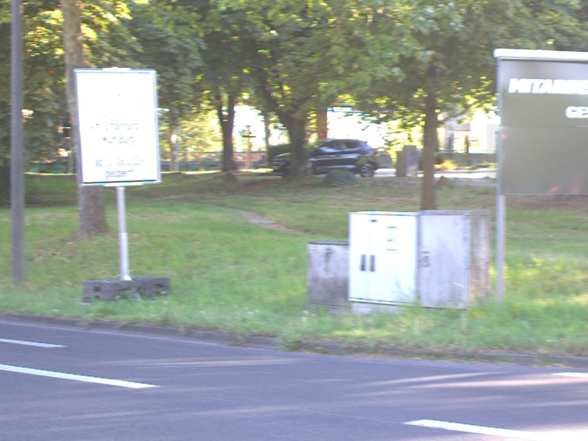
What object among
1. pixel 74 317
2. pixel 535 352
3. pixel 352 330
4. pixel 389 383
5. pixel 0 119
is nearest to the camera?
pixel 389 383

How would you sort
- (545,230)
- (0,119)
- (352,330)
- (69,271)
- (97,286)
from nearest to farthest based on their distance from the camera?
(352,330), (97,286), (69,271), (545,230), (0,119)

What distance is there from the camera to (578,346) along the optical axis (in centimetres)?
1555

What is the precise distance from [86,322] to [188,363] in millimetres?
4964

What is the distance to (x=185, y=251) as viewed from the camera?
90.6ft

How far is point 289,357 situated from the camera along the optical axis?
16886 millimetres

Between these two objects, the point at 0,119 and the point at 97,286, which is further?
the point at 0,119

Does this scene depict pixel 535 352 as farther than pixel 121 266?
No

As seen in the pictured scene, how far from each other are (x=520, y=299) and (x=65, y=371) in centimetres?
529

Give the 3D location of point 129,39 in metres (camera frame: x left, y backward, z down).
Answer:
(4.57, -44.43, -4.97)

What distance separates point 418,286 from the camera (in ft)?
61.3

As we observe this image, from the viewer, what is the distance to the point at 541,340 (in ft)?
52.1

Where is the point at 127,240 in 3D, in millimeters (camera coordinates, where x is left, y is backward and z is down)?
(3021, -29069, 364)

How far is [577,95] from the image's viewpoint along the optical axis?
1774 cm

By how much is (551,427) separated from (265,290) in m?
10.9

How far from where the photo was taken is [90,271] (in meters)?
26.5

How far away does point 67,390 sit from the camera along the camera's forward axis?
13.4m

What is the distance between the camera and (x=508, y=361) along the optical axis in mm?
15687

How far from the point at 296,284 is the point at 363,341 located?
14.5 ft

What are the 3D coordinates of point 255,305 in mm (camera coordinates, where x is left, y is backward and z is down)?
(495, -20525, 1085)

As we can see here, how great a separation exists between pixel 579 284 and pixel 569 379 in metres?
5.99

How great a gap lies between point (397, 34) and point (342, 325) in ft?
54.5

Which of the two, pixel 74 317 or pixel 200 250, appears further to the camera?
pixel 200 250
